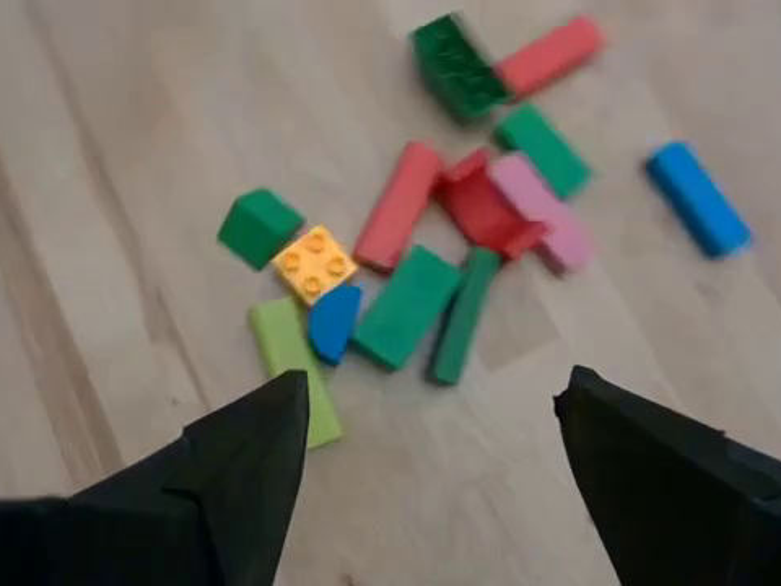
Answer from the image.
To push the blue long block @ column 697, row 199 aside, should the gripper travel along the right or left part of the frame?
right

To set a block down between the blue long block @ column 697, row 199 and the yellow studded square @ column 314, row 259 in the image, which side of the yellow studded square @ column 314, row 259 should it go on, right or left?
right

